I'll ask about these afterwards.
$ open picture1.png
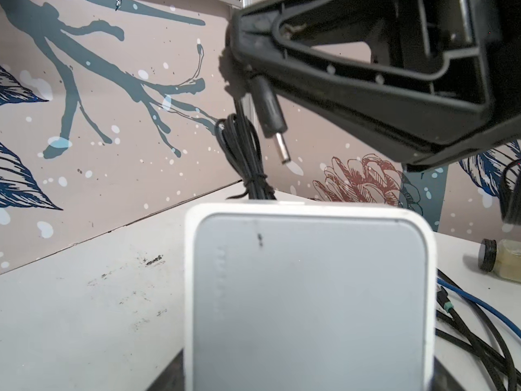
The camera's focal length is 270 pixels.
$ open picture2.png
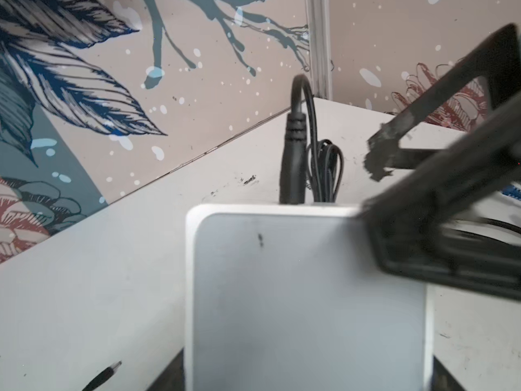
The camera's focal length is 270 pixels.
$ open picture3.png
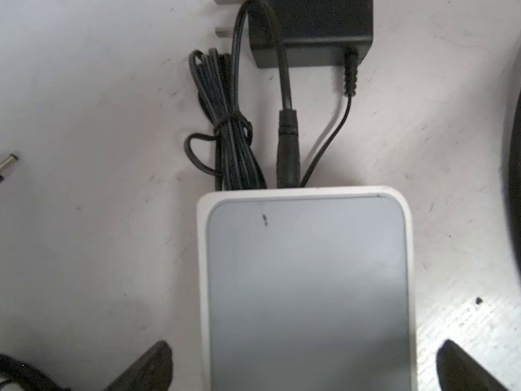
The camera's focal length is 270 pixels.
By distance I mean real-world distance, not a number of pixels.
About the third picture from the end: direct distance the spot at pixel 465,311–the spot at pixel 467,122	32.6 cm
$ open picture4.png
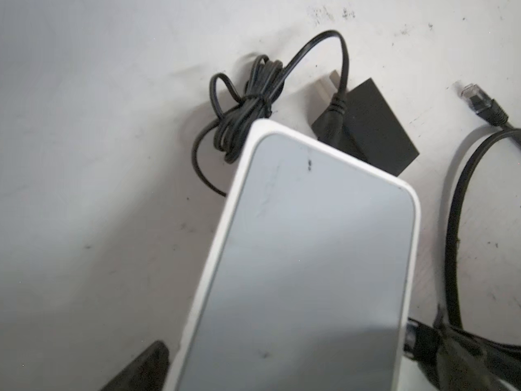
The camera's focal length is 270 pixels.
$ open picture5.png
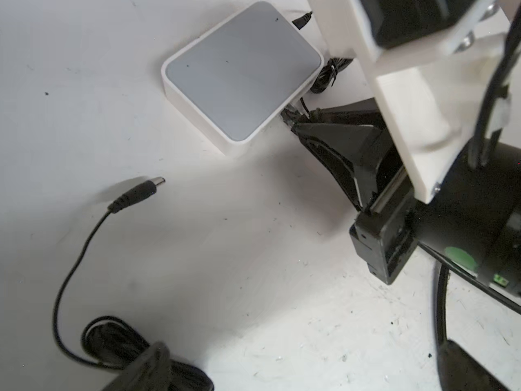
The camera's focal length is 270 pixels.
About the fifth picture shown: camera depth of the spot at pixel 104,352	13.8 cm
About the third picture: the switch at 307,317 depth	8.9 cm
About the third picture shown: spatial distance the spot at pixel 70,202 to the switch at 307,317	11.6 cm
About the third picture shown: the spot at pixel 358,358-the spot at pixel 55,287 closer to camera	the spot at pixel 358,358
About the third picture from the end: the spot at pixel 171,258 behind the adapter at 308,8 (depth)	2.4 cm
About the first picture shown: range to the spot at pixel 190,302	8.0 cm
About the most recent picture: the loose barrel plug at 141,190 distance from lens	16.8 cm
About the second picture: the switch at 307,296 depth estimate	7.5 cm
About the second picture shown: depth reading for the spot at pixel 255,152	54.0 cm
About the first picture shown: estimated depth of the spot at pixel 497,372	22.7 cm
